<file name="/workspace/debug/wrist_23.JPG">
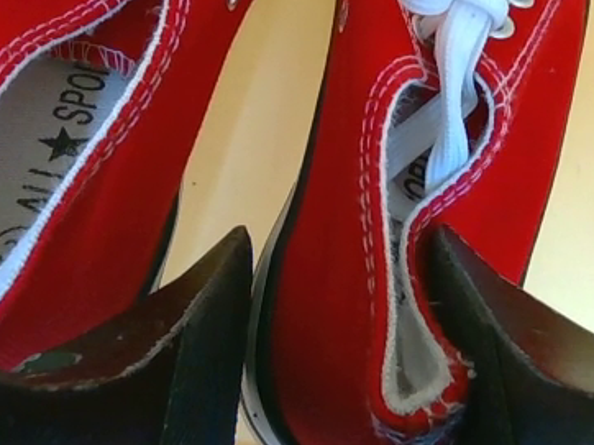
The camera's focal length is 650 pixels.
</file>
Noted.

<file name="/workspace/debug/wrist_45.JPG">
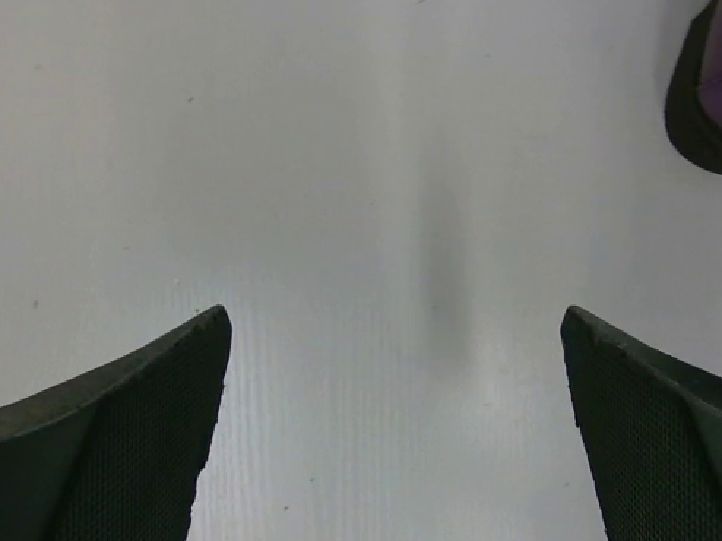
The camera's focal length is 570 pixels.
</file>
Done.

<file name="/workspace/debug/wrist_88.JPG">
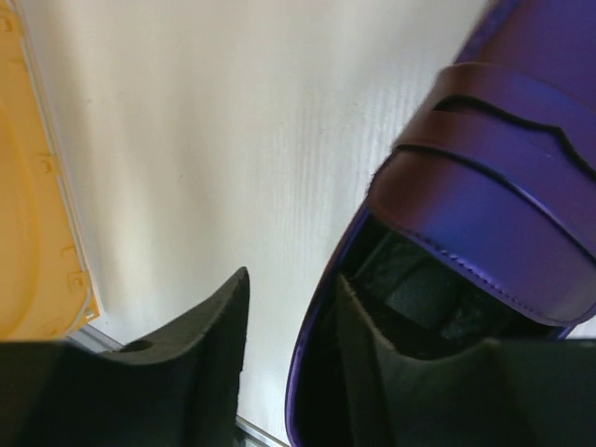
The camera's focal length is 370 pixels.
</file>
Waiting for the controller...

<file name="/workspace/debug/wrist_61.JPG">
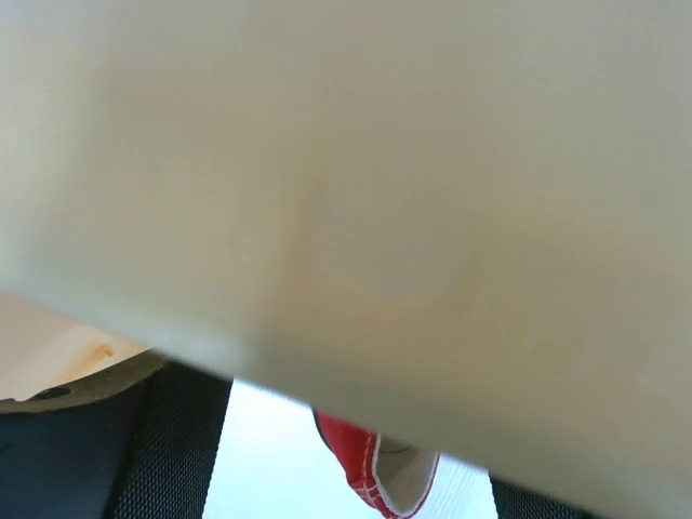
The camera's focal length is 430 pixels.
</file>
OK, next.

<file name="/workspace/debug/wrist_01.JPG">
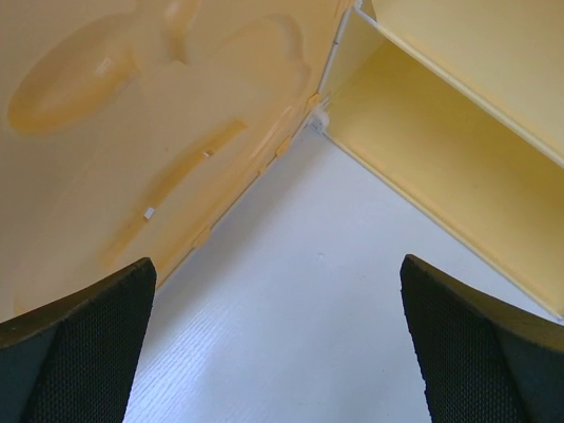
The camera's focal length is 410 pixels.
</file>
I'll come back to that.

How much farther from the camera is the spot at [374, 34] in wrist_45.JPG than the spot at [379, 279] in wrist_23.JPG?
20.4cm
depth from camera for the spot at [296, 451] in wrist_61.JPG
38.5cm
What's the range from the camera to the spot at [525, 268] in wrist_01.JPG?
42.3cm
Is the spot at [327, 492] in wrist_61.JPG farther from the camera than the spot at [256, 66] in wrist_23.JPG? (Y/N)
Y
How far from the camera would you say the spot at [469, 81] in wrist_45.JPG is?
31.6cm
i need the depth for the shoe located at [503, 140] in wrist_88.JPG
9.7cm
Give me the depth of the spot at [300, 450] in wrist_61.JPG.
38.5cm
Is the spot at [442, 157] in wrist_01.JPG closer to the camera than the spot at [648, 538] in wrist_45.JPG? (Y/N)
N
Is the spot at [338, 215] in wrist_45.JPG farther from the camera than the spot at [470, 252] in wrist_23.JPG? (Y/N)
Y
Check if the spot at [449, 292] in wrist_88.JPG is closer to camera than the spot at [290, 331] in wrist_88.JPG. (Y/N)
Y
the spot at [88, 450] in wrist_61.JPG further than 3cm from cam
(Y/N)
Y
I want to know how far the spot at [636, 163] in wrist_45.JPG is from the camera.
30.7cm
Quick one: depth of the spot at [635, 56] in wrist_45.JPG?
31.0cm
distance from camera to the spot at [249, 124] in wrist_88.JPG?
23.9cm
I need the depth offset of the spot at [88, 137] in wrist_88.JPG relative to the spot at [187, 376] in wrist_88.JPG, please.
27.3cm
